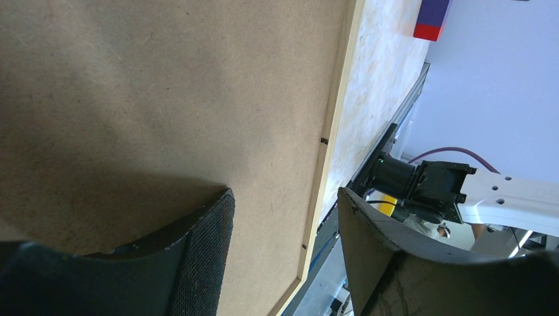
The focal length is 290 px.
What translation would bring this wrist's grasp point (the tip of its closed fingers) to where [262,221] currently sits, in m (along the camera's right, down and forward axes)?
(-0.015, 0.025, 0.050)

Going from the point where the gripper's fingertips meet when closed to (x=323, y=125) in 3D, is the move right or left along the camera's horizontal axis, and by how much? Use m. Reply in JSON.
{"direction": "right", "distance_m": 0.032}

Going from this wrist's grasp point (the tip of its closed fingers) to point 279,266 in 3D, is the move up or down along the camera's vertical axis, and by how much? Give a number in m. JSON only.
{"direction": "down", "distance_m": 0.082}

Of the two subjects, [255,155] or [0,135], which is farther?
[255,155]

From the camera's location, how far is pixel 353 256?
0.359ft

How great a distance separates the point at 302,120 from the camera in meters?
0.19

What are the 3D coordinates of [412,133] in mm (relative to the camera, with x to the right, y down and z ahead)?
(350, -67, 772)

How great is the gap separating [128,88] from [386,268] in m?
0.09

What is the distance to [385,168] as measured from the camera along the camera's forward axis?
46.5 centimetres

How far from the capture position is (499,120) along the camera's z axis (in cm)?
62.0

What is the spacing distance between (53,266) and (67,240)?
0.205 feet

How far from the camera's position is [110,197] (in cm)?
9.3

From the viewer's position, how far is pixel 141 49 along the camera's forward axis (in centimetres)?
8.3

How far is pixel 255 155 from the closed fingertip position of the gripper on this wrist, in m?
0.03

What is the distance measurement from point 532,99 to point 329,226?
50.6 centimetres

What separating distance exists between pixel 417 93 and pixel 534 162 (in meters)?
0.31

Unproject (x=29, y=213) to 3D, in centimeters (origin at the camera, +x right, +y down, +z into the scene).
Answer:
(-6.8, 1.5, 7.5)

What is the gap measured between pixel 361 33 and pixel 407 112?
1.320ft

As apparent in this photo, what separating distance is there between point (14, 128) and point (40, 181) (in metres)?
0.02

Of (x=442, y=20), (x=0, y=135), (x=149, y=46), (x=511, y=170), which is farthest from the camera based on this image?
(x=511, y=170)

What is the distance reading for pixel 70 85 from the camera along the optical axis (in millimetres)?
72

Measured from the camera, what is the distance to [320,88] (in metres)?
0.20

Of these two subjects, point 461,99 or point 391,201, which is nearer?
point 391,201

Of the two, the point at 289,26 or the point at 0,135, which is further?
the point at 289,26

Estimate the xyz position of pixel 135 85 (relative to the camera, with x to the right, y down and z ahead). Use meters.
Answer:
(-0.045, -0.022, 0.086)

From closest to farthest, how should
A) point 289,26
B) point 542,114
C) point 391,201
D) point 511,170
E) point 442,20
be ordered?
point 289,26 < point 442,20 < point 391,201 < point 542,114 < point 511,170

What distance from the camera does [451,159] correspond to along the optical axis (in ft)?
2.45
